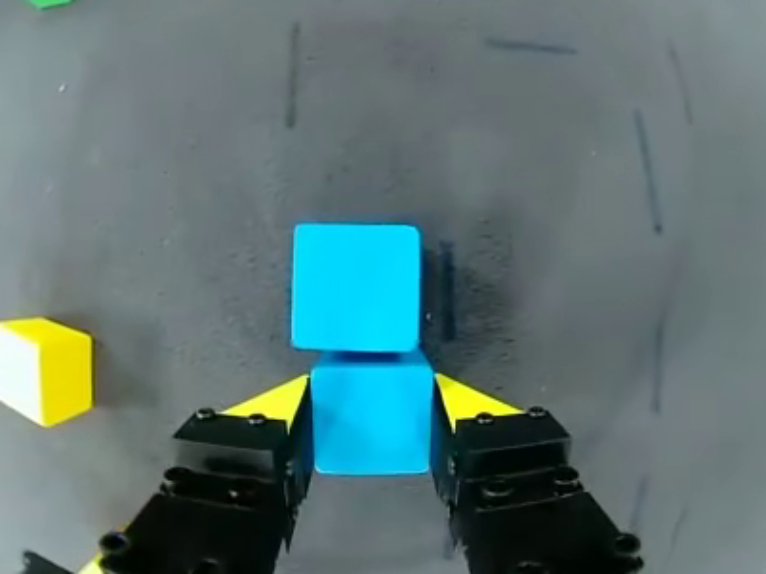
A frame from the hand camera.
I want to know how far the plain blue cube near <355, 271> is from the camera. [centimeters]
approx. 9.1 cm
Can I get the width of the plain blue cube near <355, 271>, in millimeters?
approx. 29 mm
